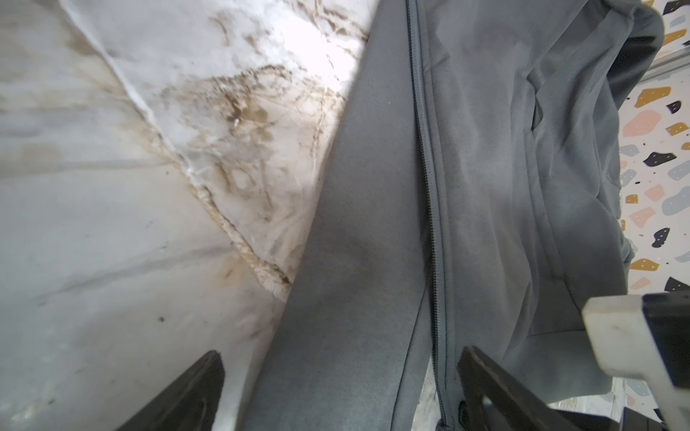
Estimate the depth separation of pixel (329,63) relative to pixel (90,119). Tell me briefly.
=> My estimate is 5.4 cm.
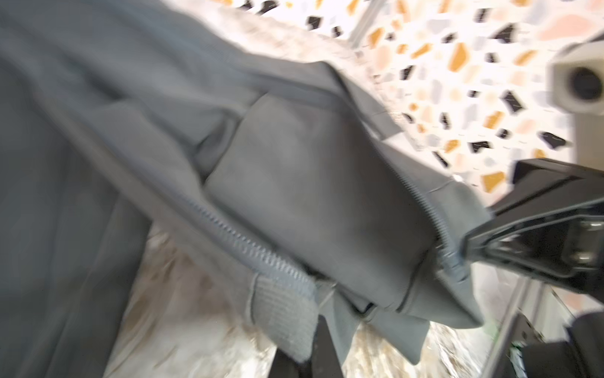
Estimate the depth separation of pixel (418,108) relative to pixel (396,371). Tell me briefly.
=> My estimate is 44.9 cm.
